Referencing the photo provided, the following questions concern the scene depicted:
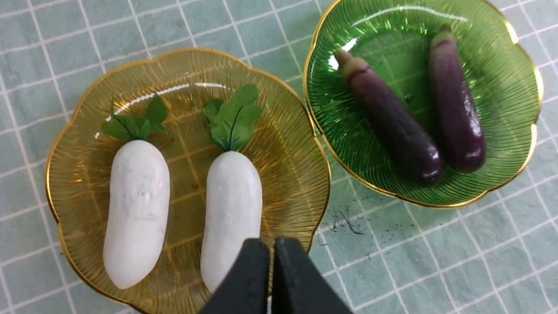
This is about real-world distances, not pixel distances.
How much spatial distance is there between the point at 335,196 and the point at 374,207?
0.04 meters

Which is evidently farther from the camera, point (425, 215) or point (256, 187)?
point (425, 215)

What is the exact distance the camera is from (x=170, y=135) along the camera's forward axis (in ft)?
1.47

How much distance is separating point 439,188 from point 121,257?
0.985 ft

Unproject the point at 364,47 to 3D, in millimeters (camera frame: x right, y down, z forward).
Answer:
(92, -117, 496)

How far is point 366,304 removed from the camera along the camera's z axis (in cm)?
43.9

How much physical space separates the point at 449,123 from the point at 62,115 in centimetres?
37.5

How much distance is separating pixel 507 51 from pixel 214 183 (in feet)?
1.12

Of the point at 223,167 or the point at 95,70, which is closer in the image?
the point at 223,167

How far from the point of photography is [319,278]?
93 millimetres

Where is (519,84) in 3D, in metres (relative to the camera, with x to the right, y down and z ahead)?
(0.251, -0.076, 0.492)

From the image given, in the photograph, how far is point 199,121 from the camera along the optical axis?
456 mm

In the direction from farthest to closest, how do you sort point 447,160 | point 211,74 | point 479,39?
point 479,39, point 447,160, point 211,74

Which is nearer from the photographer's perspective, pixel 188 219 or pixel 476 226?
pixel 188 219

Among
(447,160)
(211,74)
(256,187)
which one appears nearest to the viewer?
(256,187)

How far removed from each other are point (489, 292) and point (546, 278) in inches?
2.50

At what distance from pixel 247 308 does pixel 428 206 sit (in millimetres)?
377

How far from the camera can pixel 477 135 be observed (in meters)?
0.45

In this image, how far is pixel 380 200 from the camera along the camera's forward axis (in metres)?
0.46

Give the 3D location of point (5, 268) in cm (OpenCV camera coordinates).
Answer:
(-24.3, 9.9, 40.2)

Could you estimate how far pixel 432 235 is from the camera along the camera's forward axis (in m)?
0.46

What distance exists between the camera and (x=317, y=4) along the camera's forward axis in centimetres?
50.7

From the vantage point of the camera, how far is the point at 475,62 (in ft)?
1.68
